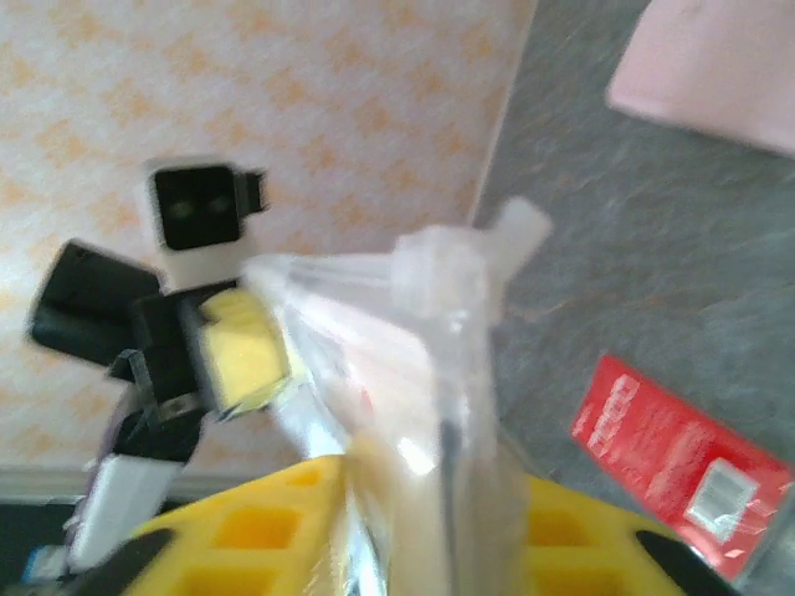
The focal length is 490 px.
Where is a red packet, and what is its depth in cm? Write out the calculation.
Pixel: (693, 472)
Edges: (580, 411), (767, 528)
Span in pixels = √((767 − 580)² + (528 − 411)²) = 221 px
Physical span ≈ 15.8 cm
Distance = focal length × physical span / span in pixels = 490 × 15.8 / 221 = 35.0 cm
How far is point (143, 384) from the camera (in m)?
0.23
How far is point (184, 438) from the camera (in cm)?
34.4
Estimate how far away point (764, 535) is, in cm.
27.7
